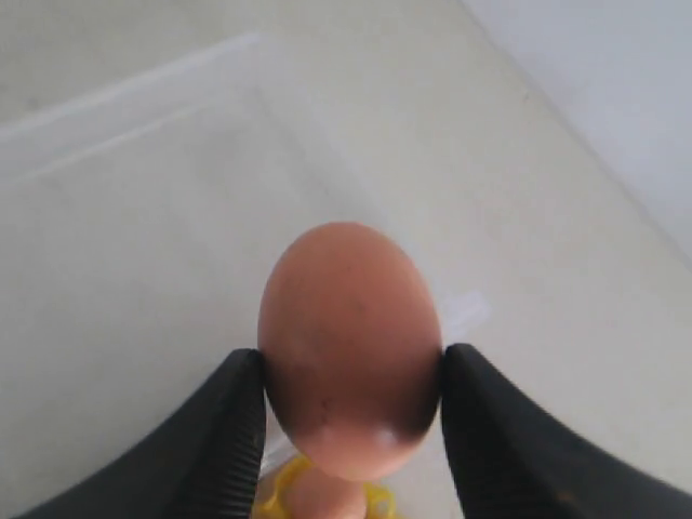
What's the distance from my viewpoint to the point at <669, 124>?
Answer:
36.6 centimetres, roughly.
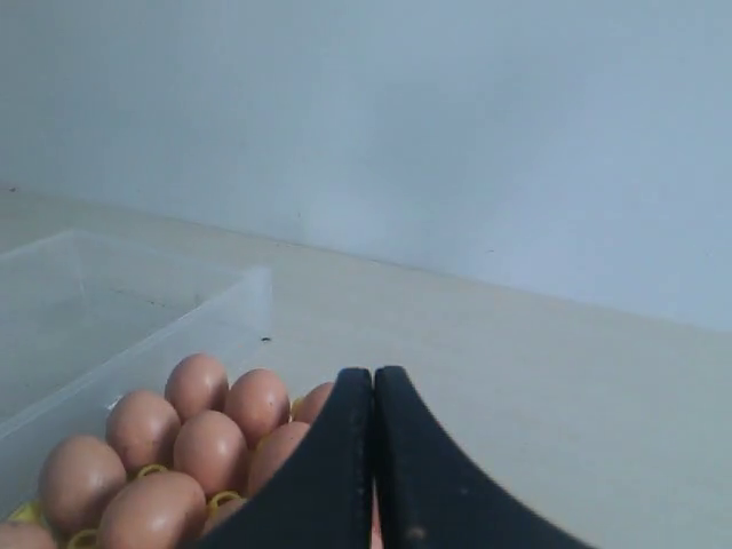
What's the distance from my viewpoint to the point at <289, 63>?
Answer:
63.1 centimetres, roughly.
